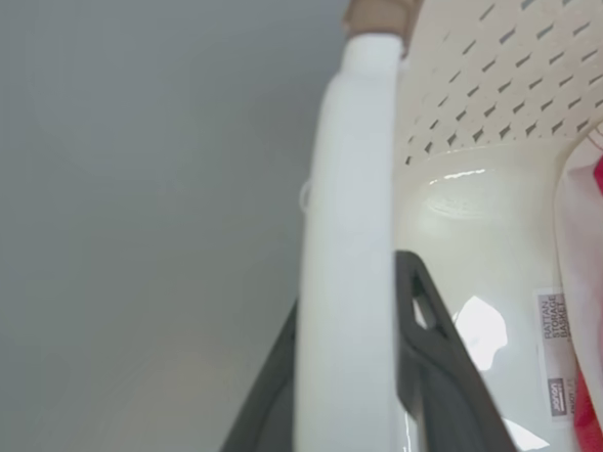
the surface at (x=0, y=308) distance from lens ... 8in
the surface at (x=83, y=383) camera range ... 8in
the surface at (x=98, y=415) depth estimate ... 8in
